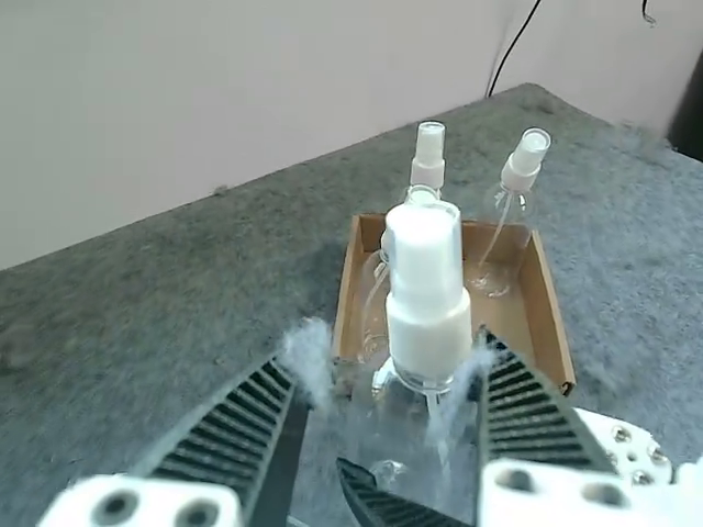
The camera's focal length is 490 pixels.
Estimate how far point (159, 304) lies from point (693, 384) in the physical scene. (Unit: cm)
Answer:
40.3cm
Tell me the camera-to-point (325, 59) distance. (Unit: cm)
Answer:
49.9cm
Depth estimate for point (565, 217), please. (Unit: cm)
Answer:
48.3cm
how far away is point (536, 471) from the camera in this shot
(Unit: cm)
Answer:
8.0cm
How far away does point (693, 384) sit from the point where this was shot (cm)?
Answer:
34.7cm
